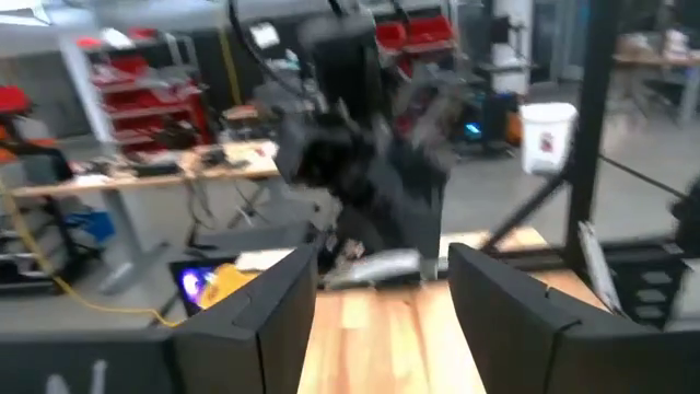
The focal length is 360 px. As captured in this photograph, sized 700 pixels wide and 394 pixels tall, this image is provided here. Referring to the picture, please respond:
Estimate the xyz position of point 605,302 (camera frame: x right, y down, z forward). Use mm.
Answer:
(451, 183, 626)

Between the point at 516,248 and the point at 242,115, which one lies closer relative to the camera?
the point at 516,248

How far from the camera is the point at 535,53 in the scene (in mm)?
4587

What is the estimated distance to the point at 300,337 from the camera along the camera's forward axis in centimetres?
8.5

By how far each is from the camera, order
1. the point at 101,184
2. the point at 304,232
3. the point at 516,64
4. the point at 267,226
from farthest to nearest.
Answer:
the point at 516,64, the point at 101,184, the point at 267,226, the point at 304,232

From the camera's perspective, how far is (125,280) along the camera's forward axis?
8.232ft

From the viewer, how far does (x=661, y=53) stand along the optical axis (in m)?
4.158

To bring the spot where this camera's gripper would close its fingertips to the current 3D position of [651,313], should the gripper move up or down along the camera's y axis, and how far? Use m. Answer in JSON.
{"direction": "down", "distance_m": 0.217}

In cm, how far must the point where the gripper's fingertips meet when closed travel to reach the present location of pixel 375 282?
65.4

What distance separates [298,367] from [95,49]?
5.492 metres

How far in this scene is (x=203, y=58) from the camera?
4.373 m

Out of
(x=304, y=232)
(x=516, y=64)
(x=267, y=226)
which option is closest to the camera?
(x=304, y=232)

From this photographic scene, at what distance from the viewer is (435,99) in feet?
0.795

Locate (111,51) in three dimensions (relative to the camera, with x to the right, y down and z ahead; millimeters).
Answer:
(-2899, -1775, 4198)

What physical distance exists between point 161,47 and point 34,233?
289.9cm

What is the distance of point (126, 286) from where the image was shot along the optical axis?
243.7 centimetres

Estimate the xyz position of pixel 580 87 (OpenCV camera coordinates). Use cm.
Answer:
(38.2, -19.0, 58.9)

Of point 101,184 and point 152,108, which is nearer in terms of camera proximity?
point 101,184

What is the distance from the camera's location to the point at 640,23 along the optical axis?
4.187m

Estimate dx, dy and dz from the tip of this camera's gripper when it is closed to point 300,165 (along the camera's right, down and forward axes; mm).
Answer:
(-48, -44, 145)

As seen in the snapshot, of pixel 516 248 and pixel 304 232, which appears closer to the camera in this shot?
pixel 516 248

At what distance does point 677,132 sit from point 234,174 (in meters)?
4.791

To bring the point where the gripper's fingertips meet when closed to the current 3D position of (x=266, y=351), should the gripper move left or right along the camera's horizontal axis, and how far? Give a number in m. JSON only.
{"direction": "left", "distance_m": 0.025}

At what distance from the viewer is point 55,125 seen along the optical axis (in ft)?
15.077

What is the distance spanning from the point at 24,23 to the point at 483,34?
5.437m

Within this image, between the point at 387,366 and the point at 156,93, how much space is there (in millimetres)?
4676

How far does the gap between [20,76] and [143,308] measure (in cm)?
419.8
